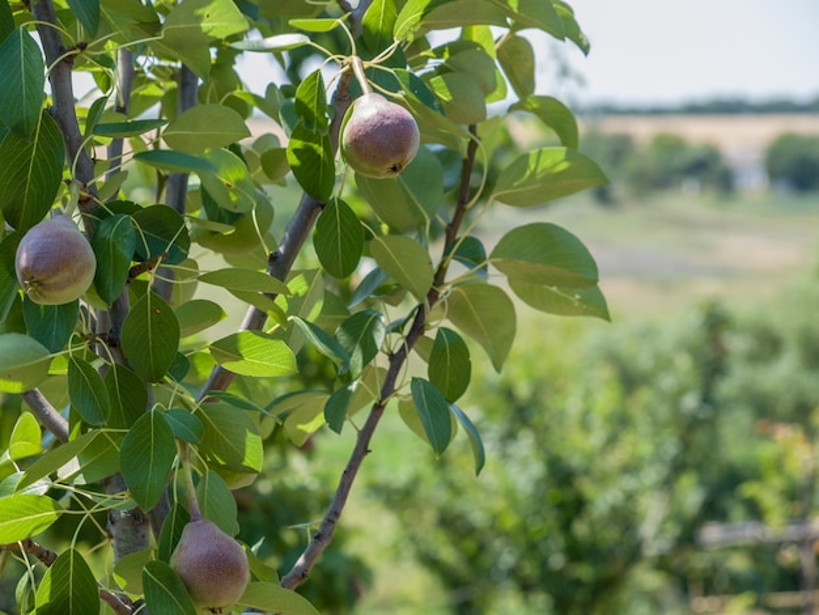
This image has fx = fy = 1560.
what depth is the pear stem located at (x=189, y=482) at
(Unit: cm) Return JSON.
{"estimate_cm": 91.9}

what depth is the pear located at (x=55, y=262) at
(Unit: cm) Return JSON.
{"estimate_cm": 84.9}

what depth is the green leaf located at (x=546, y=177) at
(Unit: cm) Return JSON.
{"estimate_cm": 111.5}

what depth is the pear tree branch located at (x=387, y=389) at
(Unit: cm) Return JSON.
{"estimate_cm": 109.4}

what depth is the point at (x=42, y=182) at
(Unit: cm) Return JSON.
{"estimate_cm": 89.7}

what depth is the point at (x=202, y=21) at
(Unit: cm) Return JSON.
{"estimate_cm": 96.2}

